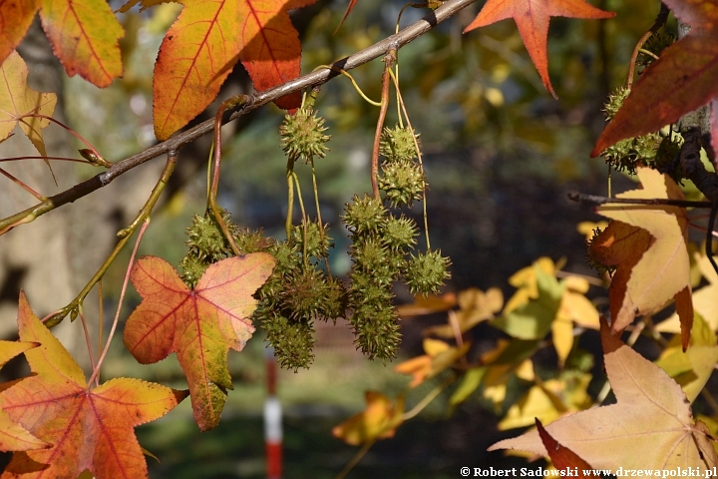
The estimated depth of the thin stem at column 418, row 158 from the camera is 65.3 cm.
By my estimate, the orange leaf at column 196, row 322 is 61.1 cm from the camera.
The image puts the spiky seed pod at column 290, row 340 at a depth of 63.8 cm.
Measured from the camera, the yellow leaf at column 655, row 257 is 56.4 cm away.
